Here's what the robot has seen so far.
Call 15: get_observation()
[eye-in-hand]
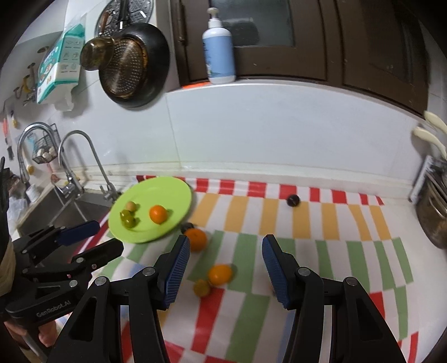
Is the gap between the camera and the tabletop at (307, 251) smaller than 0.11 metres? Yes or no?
No
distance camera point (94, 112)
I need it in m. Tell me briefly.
Roughly 0.386 metres from the viewpoint.
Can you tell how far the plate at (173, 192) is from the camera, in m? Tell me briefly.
I'd estimate 0.414 metres.
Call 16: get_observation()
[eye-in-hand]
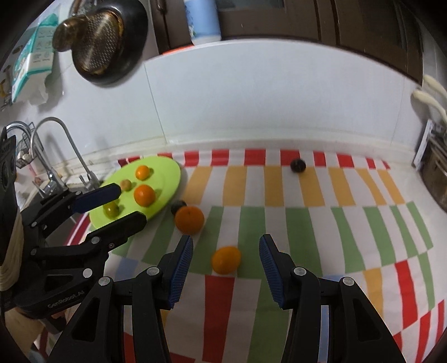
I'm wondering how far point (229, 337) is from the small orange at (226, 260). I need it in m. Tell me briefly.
Just about 0.092 metres.
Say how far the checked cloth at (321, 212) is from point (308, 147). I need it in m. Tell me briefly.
0.160 metres
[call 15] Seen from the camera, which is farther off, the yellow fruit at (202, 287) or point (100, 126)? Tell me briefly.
I think point (100, 126).
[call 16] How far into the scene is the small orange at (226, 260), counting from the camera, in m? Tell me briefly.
It's about 0.182 metres away.
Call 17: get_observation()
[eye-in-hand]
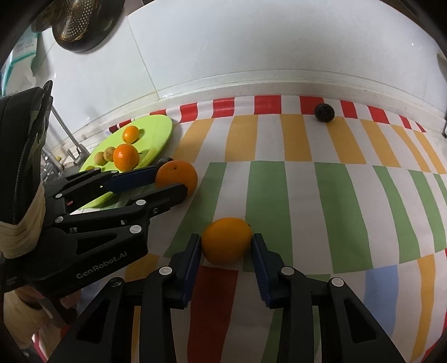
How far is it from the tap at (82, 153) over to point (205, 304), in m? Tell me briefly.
About 0.426 metres apart.
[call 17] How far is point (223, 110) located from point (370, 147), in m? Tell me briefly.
0.234 metres or so.
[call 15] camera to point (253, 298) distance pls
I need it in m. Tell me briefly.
Depth: 0.215 metres.
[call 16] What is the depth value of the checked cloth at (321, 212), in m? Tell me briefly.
0.238 metres, roughly.
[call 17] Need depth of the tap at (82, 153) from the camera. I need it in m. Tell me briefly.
Estimated at 0.302 metres.
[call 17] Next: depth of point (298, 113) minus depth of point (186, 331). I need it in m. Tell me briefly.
Looks like 0.136 metres.
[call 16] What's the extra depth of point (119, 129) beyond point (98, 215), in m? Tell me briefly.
Looks like 0.091 metres.
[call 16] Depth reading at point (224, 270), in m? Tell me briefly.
Depth: 0.181 metres.
